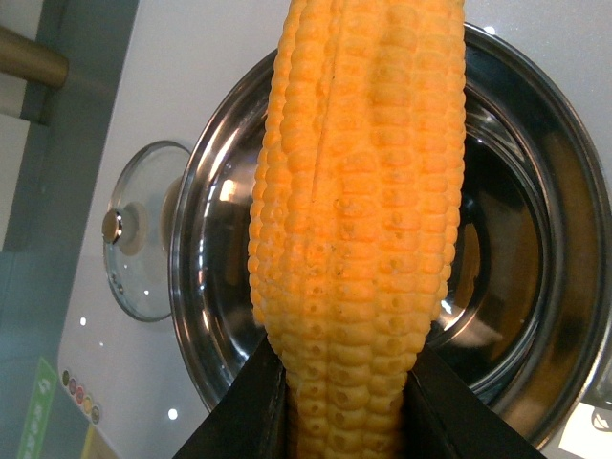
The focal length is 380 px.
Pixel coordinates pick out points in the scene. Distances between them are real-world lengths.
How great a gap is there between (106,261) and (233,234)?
14.57 inches

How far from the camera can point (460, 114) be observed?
77 mm

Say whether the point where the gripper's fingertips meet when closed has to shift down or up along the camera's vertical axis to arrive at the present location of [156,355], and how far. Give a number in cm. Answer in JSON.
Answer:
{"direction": "down", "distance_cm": 12.9}

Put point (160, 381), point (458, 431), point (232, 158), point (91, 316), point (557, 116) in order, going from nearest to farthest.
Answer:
point (458, 431)
point (557, 116)
point (232, 158)
point (160, 381)
point (91, 316)

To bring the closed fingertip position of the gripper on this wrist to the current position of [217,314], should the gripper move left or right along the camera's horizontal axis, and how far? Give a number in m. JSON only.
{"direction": "left", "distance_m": 0.067}

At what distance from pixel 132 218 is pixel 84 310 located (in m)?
0.234

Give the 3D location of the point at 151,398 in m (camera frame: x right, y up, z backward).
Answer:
(-0.194, -0.206, -0.473)

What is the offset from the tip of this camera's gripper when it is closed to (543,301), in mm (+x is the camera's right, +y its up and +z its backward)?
(83, -3, -44)

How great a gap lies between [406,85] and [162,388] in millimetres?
485

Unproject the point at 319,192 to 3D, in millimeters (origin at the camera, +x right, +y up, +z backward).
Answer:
(3, 8, -71)

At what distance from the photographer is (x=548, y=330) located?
13.6 cm

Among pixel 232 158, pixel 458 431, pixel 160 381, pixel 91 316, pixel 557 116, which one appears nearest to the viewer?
pixel 458 431

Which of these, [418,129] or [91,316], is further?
[91,316]

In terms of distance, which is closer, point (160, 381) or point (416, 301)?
point (416, 301)

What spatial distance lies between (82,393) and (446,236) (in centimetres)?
67.0

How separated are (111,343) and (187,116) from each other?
0.336 m

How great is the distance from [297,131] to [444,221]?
0.033 meters

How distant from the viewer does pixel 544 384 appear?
13.0 centimetres

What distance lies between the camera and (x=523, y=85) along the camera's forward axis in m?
0.143

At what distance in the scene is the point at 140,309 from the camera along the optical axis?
1.619 feet

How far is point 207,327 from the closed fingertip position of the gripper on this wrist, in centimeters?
16.9

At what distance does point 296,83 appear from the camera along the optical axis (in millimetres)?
77

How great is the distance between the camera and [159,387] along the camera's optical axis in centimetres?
46.5

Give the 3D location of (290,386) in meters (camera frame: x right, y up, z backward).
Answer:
(-0.003, -0.030, -0.074)

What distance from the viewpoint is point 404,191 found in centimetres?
6.9

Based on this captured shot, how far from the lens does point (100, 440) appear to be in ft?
1.755

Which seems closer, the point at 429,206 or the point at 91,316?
the point at 429,206
